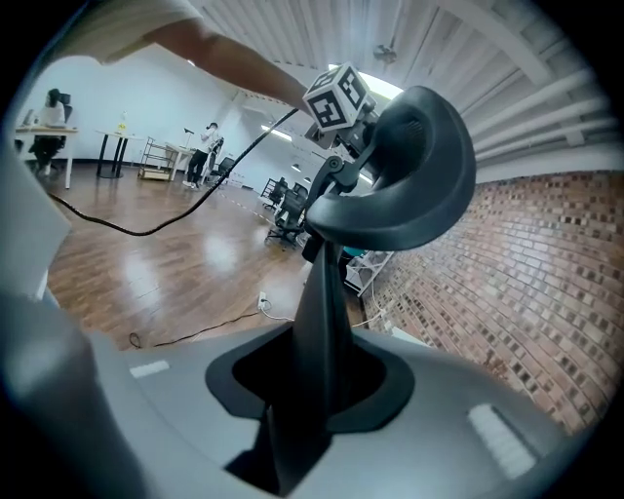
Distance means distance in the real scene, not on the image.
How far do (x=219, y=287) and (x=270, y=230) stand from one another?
6.374 ft

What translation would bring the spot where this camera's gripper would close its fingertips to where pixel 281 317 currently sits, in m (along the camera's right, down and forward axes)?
(-0.310, 0.592, 1.223)

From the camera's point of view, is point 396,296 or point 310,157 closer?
point 396,296

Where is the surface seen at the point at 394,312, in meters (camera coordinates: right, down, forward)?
(0.946, 0.733, 1.539)

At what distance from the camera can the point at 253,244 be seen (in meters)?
2.27

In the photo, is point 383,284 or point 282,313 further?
point 383,284

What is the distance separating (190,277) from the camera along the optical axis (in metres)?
1.07

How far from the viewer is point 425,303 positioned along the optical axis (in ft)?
3.88

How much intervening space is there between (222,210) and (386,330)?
3.50 meters

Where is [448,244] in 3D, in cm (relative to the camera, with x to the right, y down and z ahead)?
(146.0, -6.8, 128.1)

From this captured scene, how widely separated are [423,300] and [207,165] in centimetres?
481.9

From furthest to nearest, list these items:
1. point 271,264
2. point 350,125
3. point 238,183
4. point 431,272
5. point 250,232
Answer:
point 238,183
point 250,232
point 271,264
point 431,272
point 350,125

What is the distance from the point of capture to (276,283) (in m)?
1.75

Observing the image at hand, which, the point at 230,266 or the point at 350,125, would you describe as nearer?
the point at 350,125

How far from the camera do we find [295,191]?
7.813ft

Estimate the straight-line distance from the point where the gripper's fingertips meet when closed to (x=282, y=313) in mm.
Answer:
1437

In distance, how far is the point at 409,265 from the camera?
1800 millimetres

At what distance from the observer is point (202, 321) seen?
840 millimetres

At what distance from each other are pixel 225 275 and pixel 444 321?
202.9 cm

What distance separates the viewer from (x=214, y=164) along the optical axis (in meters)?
3.09

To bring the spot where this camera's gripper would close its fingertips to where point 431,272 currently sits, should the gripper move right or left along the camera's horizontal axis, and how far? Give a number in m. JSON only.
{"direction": "right", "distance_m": 1.270}

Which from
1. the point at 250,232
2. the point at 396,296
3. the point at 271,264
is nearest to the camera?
the point at 396,296

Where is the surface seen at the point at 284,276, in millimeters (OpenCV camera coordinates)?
(-415, 360, 1997)

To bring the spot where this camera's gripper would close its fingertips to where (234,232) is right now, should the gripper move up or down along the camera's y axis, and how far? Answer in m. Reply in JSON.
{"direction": "up", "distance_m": 0.347}

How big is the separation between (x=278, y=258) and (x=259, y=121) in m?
4.64

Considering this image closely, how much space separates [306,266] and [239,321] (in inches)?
68.56

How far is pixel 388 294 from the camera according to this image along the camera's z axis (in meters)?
1.87
